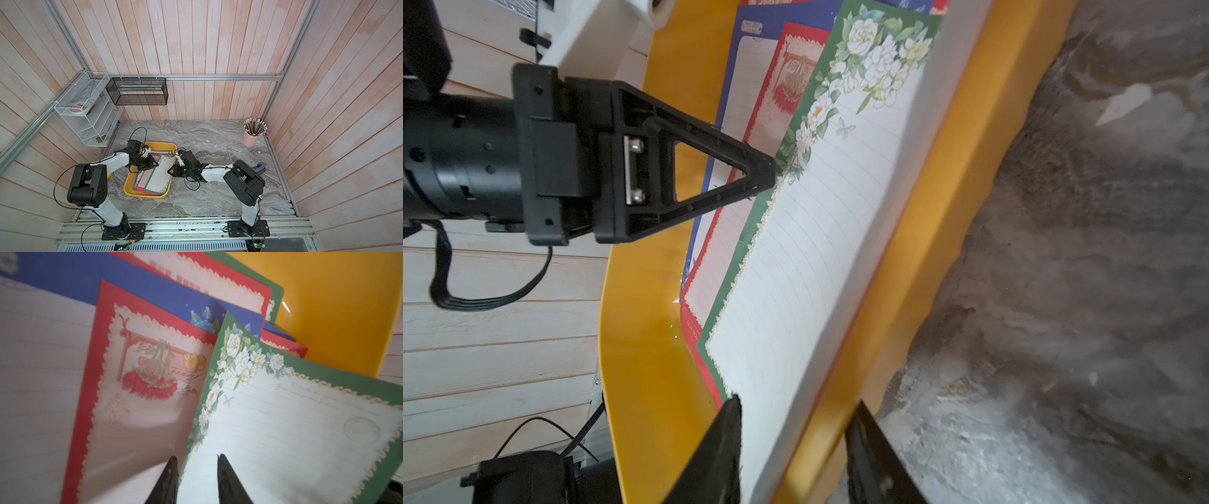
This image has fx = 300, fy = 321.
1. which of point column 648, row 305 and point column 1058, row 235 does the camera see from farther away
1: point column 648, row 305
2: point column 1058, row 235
1
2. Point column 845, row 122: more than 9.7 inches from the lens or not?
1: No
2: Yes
1
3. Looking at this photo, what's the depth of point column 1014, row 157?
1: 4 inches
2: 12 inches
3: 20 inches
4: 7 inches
1
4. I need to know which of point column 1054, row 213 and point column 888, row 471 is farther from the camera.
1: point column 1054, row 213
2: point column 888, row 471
1
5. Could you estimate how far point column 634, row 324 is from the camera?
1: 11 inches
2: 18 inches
1
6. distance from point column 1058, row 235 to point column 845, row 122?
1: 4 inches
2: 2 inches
1
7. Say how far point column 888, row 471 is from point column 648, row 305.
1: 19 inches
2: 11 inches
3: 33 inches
2
